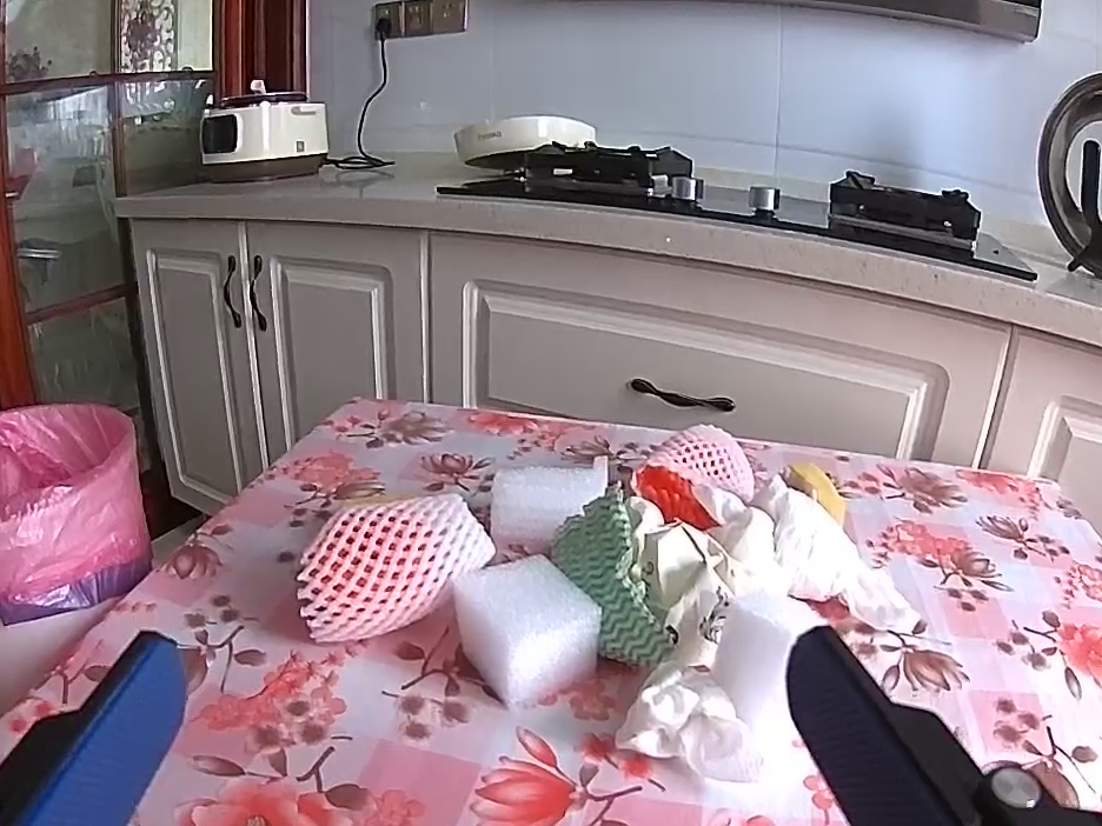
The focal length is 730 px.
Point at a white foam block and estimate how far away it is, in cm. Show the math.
Location: (525, 624)
Endpoints: (462, 646), (600, 615)
Apparent span = √((600 - 462)² + (646 - 615)²) = 141 px
Actual span ≈ 7.8 cm
Depth = focal length · actual span / apparent span = 730 · 7.8 / 141 = 40.4 cm
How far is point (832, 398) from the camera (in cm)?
74.6
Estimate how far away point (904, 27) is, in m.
0.96
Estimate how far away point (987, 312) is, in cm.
59.5
